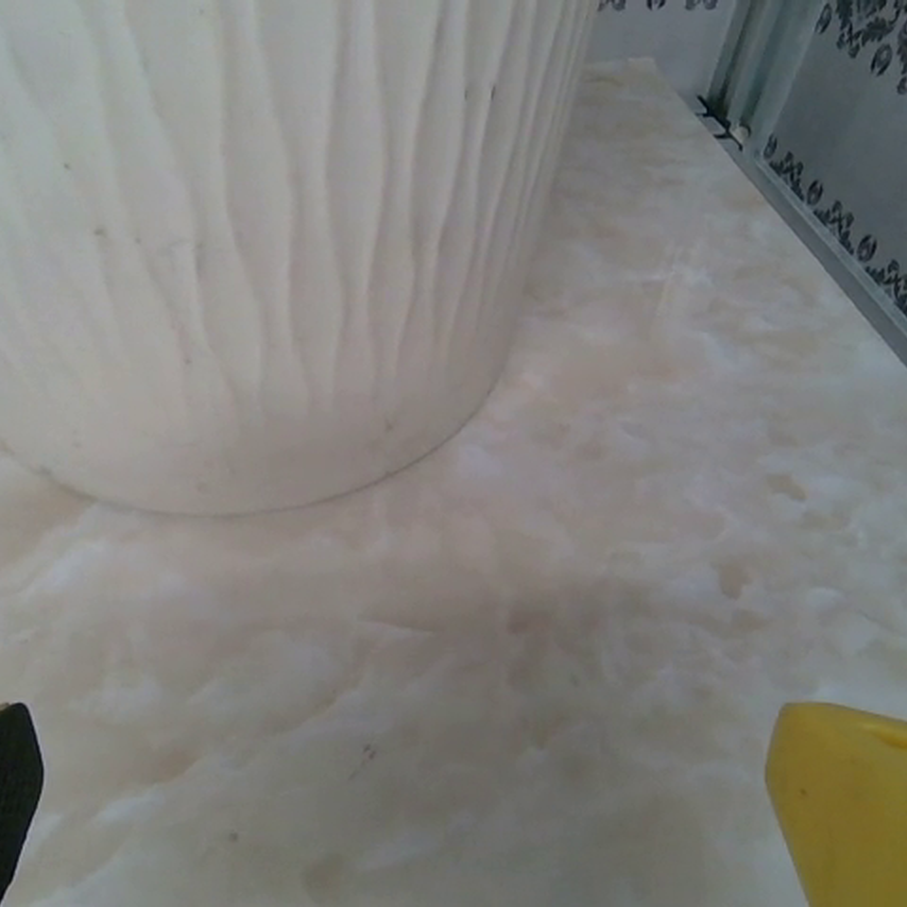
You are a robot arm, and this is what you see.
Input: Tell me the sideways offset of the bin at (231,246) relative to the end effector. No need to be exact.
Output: The lateral shift required before the jaws line up with the bin is 37 mm to the left.
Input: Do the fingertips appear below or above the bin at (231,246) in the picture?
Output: The fingertips appear below the bin at (231,246) in the picture.
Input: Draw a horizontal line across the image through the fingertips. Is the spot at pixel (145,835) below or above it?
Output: The spot at pixel (145,835) appears below the fingertips in the image.
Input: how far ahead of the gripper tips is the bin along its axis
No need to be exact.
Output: In the pointing direction, the distance still to close between the jaws and the bin is 96 mm.
